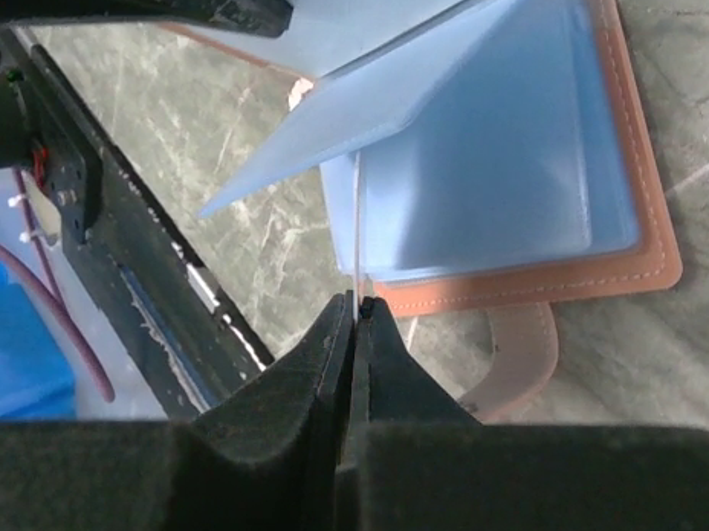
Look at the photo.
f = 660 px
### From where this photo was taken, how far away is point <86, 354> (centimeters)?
approx. 48.1 centimeters

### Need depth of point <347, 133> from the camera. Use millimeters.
approx. 138 millimeters

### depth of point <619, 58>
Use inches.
approx. 5.5 inches

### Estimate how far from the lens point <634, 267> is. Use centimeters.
approx. 14.6 centimeters

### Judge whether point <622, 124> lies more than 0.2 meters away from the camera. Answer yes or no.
no

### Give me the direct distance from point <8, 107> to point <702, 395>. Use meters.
approx. 0.430 meters

